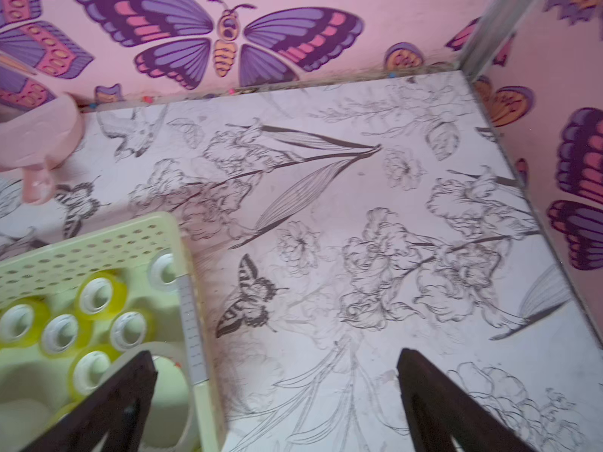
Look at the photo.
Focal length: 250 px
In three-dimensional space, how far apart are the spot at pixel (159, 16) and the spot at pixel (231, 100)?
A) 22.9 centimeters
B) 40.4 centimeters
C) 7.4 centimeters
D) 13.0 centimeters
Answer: D) 13.0 centimeters
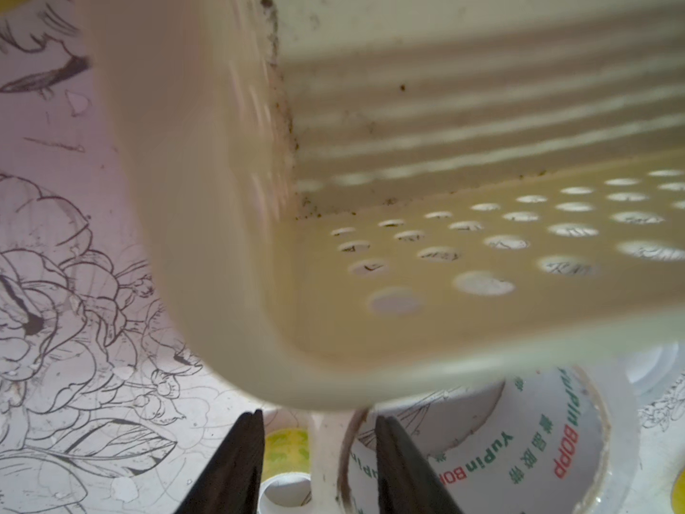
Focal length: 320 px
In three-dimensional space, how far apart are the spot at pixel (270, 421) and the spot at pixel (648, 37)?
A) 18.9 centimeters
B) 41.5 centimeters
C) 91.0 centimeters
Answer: A) 18.9 centimeters
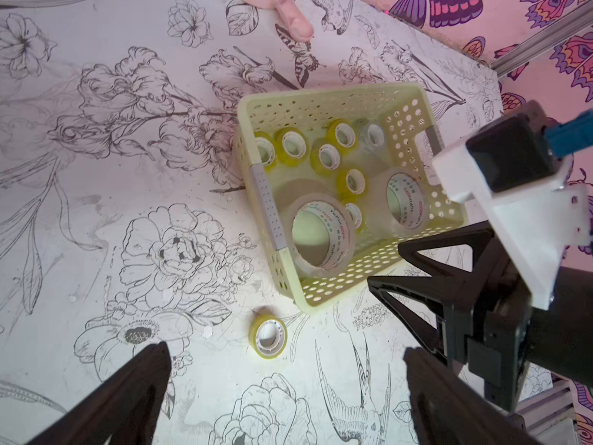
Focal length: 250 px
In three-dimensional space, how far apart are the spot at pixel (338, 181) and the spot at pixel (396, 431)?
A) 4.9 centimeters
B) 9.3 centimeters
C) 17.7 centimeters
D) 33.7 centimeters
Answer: D) 33.7 centimeters
